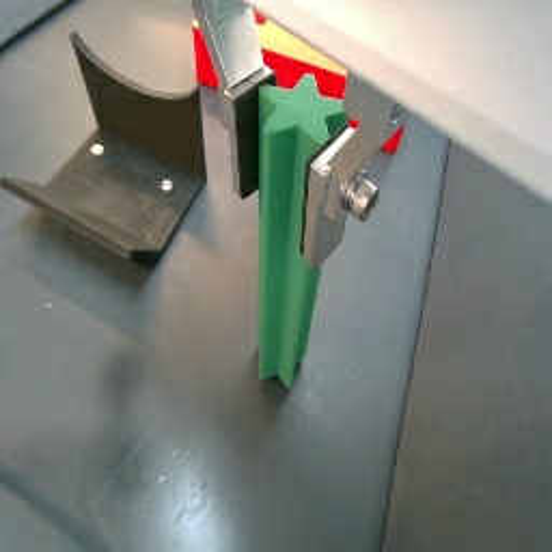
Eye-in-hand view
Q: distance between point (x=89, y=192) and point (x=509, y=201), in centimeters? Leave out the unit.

34.7

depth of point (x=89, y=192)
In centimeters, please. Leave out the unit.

29.3

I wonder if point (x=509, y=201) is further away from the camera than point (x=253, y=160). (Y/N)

Y

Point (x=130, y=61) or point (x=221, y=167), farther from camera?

point (x=130, y=61)

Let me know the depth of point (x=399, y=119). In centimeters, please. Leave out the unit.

9.3

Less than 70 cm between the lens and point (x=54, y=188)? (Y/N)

Y

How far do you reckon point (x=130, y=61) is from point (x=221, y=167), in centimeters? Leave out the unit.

17.3

